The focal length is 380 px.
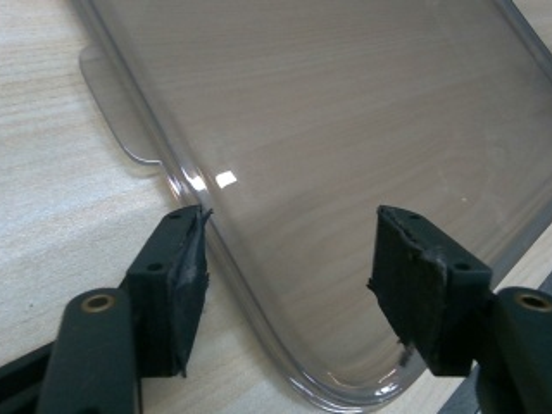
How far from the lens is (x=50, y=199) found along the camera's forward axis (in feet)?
0.319

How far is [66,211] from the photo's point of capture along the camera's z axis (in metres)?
0.098

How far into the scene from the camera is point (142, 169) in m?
0.113

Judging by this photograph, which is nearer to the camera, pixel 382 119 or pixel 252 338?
pixel 252 338

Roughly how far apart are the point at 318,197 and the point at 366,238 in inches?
0.93

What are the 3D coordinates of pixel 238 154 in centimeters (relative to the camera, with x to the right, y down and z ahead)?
(-1.3, -1.9, 13.3)

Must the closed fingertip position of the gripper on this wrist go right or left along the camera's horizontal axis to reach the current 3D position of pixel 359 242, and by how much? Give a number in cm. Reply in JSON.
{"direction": "right", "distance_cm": 2.6}

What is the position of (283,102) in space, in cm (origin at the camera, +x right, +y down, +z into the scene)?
(0.3, -4.2, 15.3)

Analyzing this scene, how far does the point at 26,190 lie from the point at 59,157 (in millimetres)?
13

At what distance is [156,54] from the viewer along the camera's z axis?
0.132 meters

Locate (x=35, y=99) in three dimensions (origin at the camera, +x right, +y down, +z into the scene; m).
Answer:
(-0.069, -0.031, 0.104)

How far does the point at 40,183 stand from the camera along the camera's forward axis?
0.097 meters

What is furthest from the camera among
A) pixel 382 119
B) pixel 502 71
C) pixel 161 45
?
pixel 502 71

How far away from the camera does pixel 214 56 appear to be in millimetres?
144

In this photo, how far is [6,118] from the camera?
0.099 metres

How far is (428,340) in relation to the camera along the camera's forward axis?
0.074 m

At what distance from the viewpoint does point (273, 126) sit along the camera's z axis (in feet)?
0.478

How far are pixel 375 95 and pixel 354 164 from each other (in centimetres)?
4.5

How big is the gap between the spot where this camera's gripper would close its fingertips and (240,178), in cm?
2.5

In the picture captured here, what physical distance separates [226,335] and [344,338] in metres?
0.042

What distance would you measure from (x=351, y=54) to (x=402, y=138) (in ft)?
0.161

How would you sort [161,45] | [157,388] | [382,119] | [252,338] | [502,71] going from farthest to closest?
[502,71], [382,119], [161,45], [252,338], [157,388]

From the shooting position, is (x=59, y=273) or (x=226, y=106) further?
(x=226, y=106)

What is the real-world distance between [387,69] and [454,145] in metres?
0.053

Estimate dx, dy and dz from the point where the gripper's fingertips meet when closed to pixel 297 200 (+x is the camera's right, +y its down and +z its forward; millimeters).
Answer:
(3, -10, 25)

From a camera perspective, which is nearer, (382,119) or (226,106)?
(226,106)

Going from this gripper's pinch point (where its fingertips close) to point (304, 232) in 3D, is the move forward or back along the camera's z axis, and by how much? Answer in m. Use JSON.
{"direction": "forward", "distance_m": 0.022}
